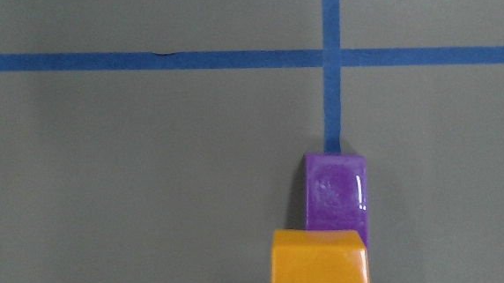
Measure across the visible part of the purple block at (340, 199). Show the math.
Real size ~ 3.2 cm
Edges: (305, 200), (365, 199)
Apparent size = sqrt((365 - 305)**2 + (200 - 199)**2) = 60 px
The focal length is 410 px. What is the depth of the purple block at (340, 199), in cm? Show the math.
Distance from the camera = focal length * real size / apparent size = 410 * 3.2 / 60 = 21.9 cm
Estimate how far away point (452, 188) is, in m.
0.235
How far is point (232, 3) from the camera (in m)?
0.233
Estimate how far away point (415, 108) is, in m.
0.234
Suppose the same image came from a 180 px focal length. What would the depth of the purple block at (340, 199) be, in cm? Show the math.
Distance from the camera = focal length * real size / apparent size = 180 * 3.2 / 60 = 9.6 cm
